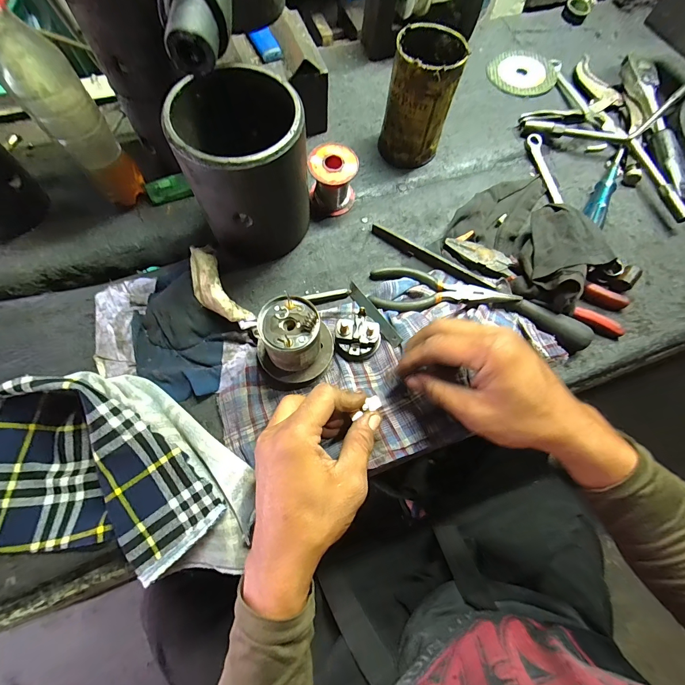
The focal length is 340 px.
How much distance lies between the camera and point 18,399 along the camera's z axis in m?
0.299

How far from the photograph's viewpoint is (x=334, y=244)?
0.389 m

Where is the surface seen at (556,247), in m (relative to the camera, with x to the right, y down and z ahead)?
(0.225, -0.100, 0.356)

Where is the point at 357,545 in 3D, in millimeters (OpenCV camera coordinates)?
(24, 313, 521)

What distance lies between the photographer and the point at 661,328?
0.364 m

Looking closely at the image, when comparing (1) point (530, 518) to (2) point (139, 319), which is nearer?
(2) point (139, 319)

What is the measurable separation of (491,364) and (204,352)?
26.1cm

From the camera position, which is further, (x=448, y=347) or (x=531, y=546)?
(x=531, y=546)

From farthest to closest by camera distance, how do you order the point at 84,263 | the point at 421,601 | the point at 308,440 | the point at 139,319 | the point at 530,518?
the point at 530,518 → the point at 421,601 → the point at 84,263 → the point at 139,319 → the point at 308,440

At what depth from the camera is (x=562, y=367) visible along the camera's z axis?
0.346 meters

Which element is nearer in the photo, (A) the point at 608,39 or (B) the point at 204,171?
(B) the point at 204,171

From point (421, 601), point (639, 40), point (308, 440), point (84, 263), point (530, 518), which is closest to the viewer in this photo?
point (308, 440)

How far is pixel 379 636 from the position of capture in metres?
0.381

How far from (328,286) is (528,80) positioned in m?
0.460

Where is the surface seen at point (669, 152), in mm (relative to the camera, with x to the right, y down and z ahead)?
(424, -246, 438)

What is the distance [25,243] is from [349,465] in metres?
0.416

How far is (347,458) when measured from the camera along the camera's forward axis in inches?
10.04

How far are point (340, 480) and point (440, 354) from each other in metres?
0.118

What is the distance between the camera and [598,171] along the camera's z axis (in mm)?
448

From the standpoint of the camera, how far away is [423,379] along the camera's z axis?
282mm

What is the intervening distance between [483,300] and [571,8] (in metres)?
0.626

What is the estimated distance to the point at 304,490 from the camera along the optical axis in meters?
0.229

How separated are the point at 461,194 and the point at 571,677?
47.3 centimetres
